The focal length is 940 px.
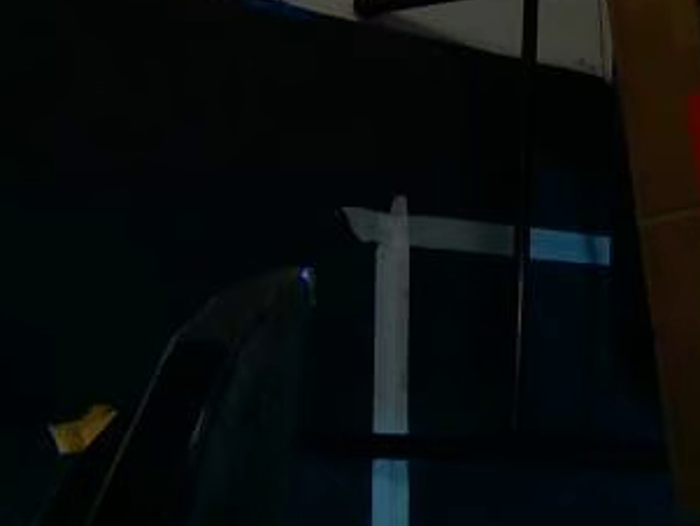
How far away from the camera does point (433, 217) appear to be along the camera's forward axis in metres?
0.915

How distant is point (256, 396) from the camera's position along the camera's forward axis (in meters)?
0.093

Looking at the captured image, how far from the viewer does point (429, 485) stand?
862 millimetres

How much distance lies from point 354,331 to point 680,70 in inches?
18.14

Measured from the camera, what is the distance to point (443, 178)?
926mm

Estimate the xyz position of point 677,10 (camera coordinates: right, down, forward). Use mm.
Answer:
(170, -131, 461)

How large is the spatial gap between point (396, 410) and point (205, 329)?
786 millimetres

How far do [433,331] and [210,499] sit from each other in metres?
0.820

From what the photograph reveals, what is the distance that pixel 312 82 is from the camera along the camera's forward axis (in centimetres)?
88.2

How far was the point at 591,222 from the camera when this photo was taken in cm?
99.5

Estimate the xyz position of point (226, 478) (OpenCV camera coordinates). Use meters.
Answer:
(-0.010, 0.018, 0.085)

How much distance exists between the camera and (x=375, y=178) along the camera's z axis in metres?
0.895

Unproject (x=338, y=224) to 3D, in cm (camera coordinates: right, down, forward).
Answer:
(-1.0, -3.5, 87.2)

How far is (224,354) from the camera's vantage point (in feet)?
0.290

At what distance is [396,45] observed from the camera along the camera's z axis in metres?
0.924
